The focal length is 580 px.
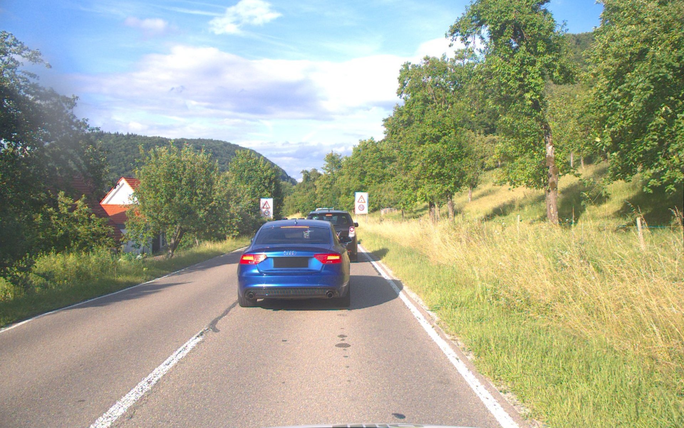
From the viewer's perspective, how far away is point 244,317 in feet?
27.7

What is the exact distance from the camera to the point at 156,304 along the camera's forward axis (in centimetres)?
1004

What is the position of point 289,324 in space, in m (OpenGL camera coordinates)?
(-0.82, -1.52, -8.10)

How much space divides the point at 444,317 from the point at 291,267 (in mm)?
2366

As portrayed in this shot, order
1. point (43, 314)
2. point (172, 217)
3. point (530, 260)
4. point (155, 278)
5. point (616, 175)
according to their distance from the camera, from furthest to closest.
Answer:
1. point (172, 217)
2. point (155, 278)
3. point (616, 175)
4. point (530, 260)
5. point (43, 314)

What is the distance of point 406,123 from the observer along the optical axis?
33379 millimetres

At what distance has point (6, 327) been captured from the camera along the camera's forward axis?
8333mm

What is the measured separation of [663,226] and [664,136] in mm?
1970

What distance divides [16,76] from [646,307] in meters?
14.0

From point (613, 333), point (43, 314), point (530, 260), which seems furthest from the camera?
point (530, 260)

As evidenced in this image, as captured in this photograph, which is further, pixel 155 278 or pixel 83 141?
pixel 155 278

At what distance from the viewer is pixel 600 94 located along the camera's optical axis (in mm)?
12159

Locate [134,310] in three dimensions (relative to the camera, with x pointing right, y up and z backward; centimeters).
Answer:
(-351, -157, -948)

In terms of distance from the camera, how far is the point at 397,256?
724 inches

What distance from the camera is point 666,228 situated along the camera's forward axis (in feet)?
41.4

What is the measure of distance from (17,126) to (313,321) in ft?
33.5

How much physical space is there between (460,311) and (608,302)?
2.12 metres

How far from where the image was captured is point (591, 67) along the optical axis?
40.0 ft

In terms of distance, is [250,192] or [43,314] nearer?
[43,314]

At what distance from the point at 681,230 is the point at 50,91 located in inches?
583

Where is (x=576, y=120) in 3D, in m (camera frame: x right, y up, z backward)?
(11.27, 4.24, -28.30)

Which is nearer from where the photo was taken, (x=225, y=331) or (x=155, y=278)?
(x=225, y=331)

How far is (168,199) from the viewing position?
1273 inches
